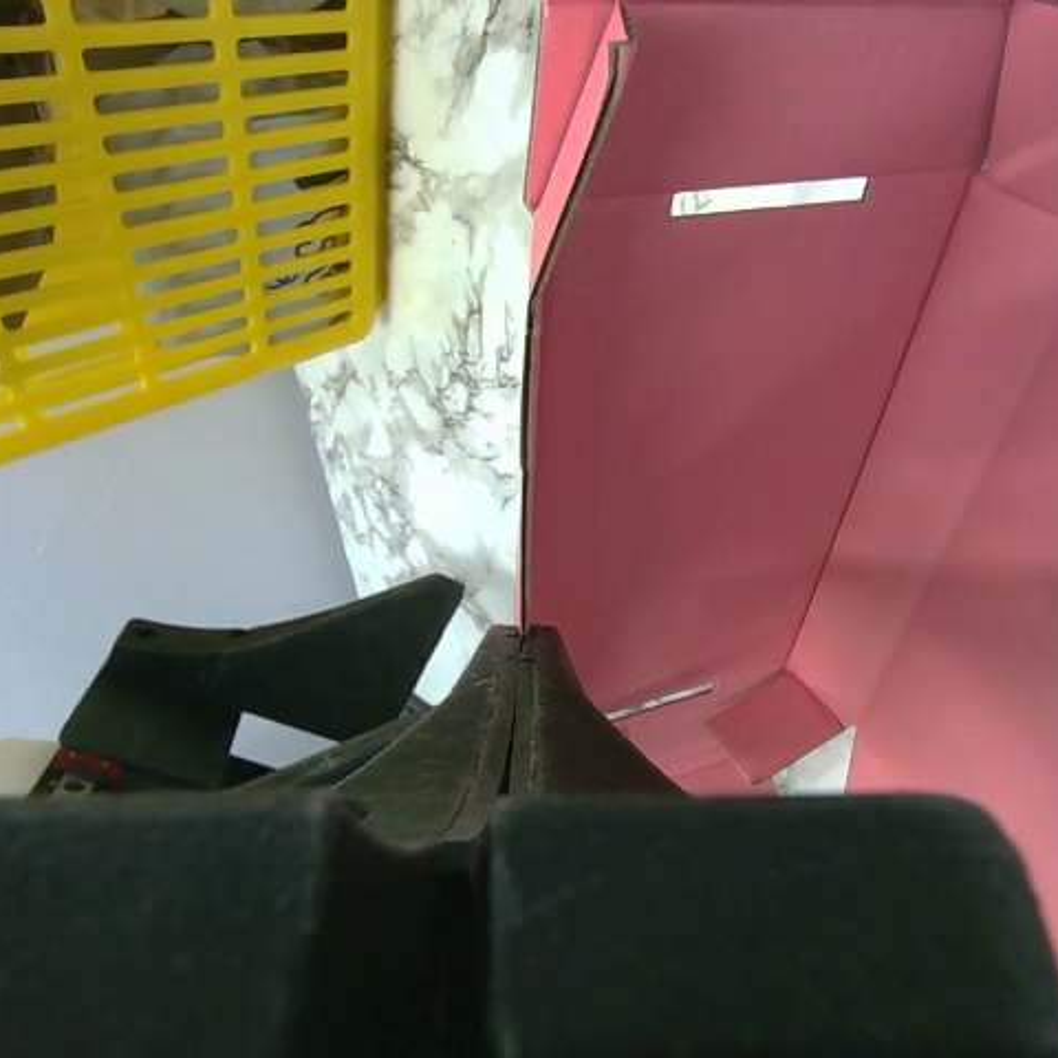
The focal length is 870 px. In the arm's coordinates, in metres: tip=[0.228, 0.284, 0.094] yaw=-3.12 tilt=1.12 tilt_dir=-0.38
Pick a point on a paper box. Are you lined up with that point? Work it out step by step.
Paper box: at (898, 468)
Going straight down, the gripper lands at: (871, 537)
Offset right in the image ≈ 0.003 m
Offset up in the image ≈ 0.018 m
Image right, in the arm's axes = (cos(yaw), sin(yaw)) = (cos(-3.12), sin(-3.12)) = (-1.000, -0.022)
Image up, in the arm's axes = (-sin(yaw), cos(yaw)) = (0.022, -1.000)
Move = offset right × image right + offset up × image up = 0.003 × (-1.000, -0.022) + 0.018 × (0.022, -1.000) = (-0.003, -0.018) m
Target = tip + move = (0.228, 0.284) + (-0.003, -0.018) = (0.225, 0.266) m
Length of the move = √((-0.003)² + (-0.018)²) = 0.018 m
Lined up (within 0.02 m)? 0.018 < 0.02, so yes
